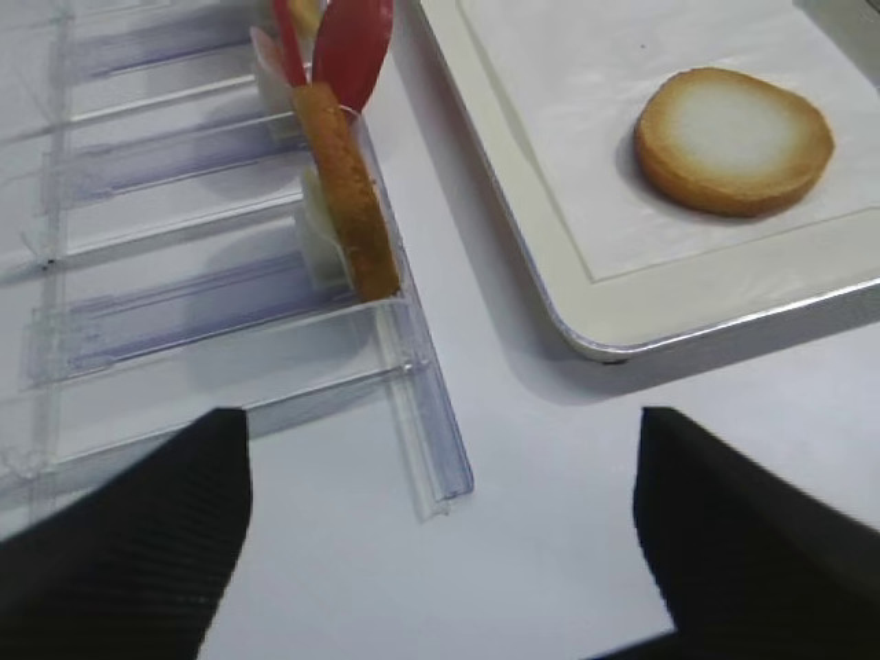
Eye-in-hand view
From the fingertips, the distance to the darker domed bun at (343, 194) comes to 15.4 centimeters.
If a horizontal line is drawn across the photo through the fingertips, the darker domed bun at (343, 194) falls above it.
